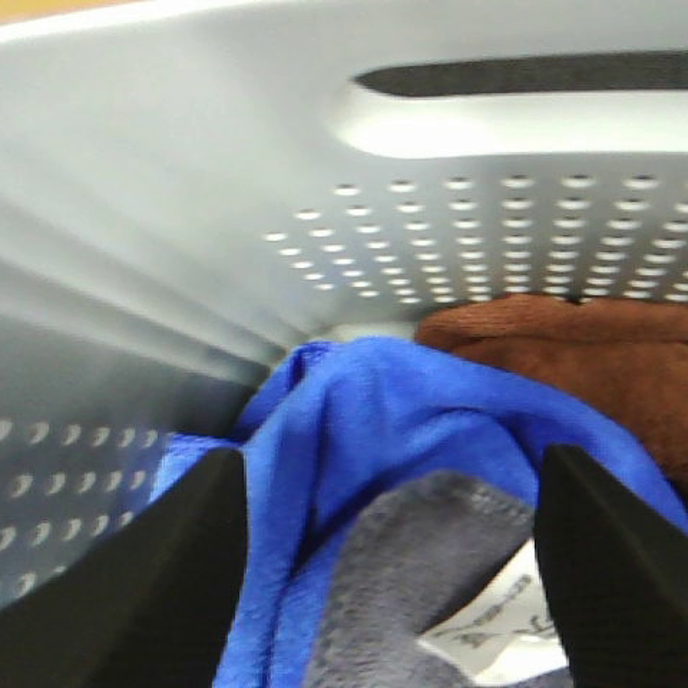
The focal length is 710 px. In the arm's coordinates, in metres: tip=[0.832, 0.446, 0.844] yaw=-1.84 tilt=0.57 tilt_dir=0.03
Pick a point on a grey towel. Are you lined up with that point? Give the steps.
Grey towel: pixel (392, 581)
Where the gripper would land: (410, 488)
Error right in the picture ~ -0.003 m
Error up in the picture ~ -0.018 m
Picture right, in the arm's axes = (cos(yaw), sin(yaw)) = (cos(-1.84), sin(-1.84)) = (-0.266, -0.964)
Picture up, in the arm's axes = (-sin(yaw), cos(yaw)) = (0.964, -0.266)
Move = error right * picture right + error up * picture up = -0.003 * (-0.266, -0.964) + (-0.018) * (0.964, -0.266) = (-0.017, 0.008) m
New position = tip + move = (0.832, 0.446) + (-0.017, 0.008) = (0.815, 0.454) m
Length of the move = sqrt((-0.017)**2 + 0.008**2) = 0.019 m
Lined up (within 0.02 m)? 0.019 < 0.02, so yes
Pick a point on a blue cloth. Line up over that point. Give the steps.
Blue cloth: pixel (364, 416)
Where the gripper would land: (410, 488)
Error right in the picture ~ -0.012 m
Error up in the picture ~ 0.015 m
Picture right, in the arm's axes = (cos(yaw), sin(yaw)) = (cos(-1.84), sin(-1.84)) = (-0.266, -0.964)
Picture up, in the arm's axes = (-sin(yaw), cos(yaw)) = (0.964, -0.266)
Move = error right * picture right + error up * picture up = -0.012 * (-0.266, -0.964) + 0.015 * (0.964, -0.266) = (0.018, 0.008) m
New position = tip + move = (0.832, 0.446) + (0.018, 0.008) = (0.850, 0.454) m
Length of the move = sqrt(0.018**2 + 0.008**2) = 0.01970 m
Lined up to begin with (within 0.02 m)? 0.01970 < 0.02, so yes
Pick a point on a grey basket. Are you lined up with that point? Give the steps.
Grey basket: pixel (149, 188)
Where the gripper would land: (410, 488)
Error right in the picture ~ -0.039 m
Error up in the picture ~ 0.052 m
Picture right, in the arm's axes = (cos(yaw), sin(yaw)) = (cos(-1.84), sin(-1.84)) = (-0.266, -0.964)
Picture up, in the arm's axes = (-sin(yaw), cos(yaw)) = (0.964, -0.266)
Move = error right * picture right + error up * picture up = -0.039 * (-0.266, -0.964) + 0.052 * (0.964, -0.266) = (0.061, 0.024) m
New position = tip + move = (0.832, 0.446) + (0.061, 0.024) = (0.893, 0.470) m
Length of the move = sqrt(0.061**2 + 0.024**2) = 0.066 m
Lined up (within 0.02 m)? 0.066 >= 0.02, so no
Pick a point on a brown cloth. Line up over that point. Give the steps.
Brown cloth: pixel (678, 403)
Where the gripper would land: (410, 488)
Error right in the picture ~ 0.062 m
Error up in the picture ~ 0.020 m
Picture right, in the arm's axes = (cos(yaw), sin(yaw)) = (cos(-1.84), sin(-1.84)) = (-0.266, -0.964)
Picture up, in the arm's axes = (-sin(yaw), cos(yaw)) = (0.964, -0.266)
Move = error right * picture right + error up * picture up = 0.062 * (-0.266, -0.964) + 0.020 * (0.964, -0.266) = (0.003, -0.065) m
New position = tip + move = (0.832, 0.446) + (0.003, -0.065) = (0.835, 0.381) m
Length of the move = sqrt(0.003**2 + (-0.065)**2) = 0.065 m
Lined up to begin with (within 0.02 m)? 0.065 >= 0.02, so no
